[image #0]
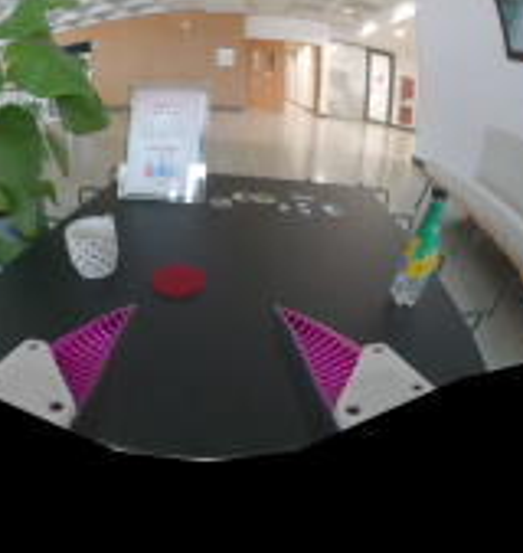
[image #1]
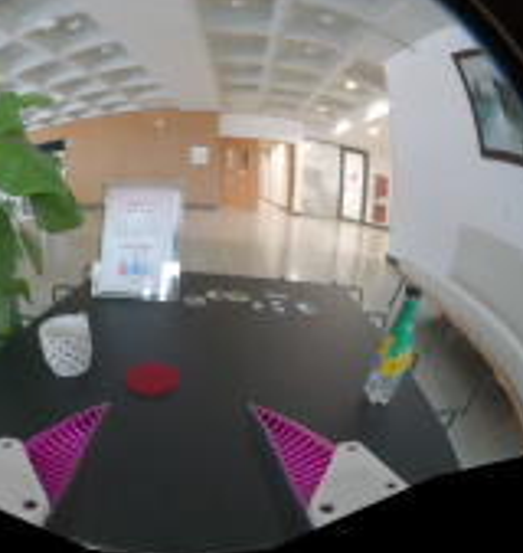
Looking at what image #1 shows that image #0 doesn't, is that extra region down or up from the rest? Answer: up
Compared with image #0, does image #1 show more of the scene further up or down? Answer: up
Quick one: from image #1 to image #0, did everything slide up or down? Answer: up
